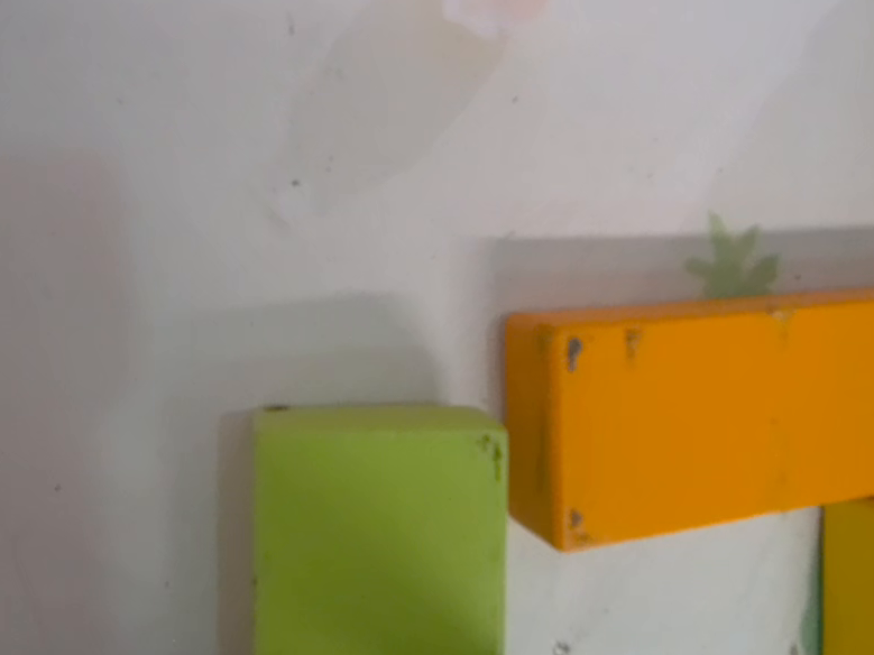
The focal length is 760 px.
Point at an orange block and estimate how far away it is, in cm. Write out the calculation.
Location: (679, 412)
Edges: (759, 298), (775, 510)
Size in pixels = √((775 − 759)² + (510 − 298)²) = 213 px
Physical size ≈ 2.9 cm
Depth = focal length × physical size ÷ size in pixels = 760 × 2.9 ÷ 213 = 10.3 cm
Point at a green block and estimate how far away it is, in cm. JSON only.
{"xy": [379, 482], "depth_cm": 8.8}
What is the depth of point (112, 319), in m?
0.092
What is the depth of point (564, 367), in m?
0.096
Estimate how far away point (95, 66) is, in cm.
8.9
